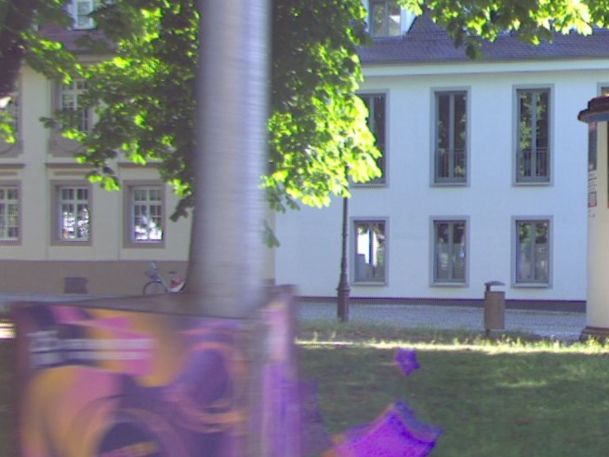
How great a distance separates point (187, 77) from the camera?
537 inches

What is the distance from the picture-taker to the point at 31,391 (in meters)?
6.67

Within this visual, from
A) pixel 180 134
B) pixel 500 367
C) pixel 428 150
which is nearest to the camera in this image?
pixel 500 367

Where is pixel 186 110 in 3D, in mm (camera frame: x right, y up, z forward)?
(-1712, 1718, 15099)

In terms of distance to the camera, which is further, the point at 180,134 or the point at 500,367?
the point at 180,134

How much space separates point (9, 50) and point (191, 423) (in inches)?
504

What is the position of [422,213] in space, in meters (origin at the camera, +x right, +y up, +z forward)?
(3.48, 0.44, 27.47)

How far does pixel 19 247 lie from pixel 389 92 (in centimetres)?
1335

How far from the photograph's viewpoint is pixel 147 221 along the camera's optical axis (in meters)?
31.5

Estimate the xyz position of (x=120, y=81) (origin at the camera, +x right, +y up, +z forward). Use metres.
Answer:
(-2.90, 2.31, 16.62)

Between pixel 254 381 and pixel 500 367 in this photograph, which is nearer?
pixel 254 381

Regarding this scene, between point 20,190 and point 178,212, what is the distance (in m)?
19.2

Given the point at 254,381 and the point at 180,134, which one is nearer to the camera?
the point at 254,381

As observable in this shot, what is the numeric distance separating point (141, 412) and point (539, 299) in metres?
21.2

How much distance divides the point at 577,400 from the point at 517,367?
1.65 meters

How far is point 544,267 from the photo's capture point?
85.8ft

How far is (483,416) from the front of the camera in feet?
21.0

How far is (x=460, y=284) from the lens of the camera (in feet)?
88.2

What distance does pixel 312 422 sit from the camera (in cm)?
610

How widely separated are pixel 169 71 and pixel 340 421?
9.47 meters

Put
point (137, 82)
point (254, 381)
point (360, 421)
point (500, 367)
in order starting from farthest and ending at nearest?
1. point (137, 82)
2. point (500, 367)
3. point (254, 381)
4. point (360, 421)

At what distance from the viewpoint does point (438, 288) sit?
27.2m

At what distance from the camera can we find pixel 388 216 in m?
27.9
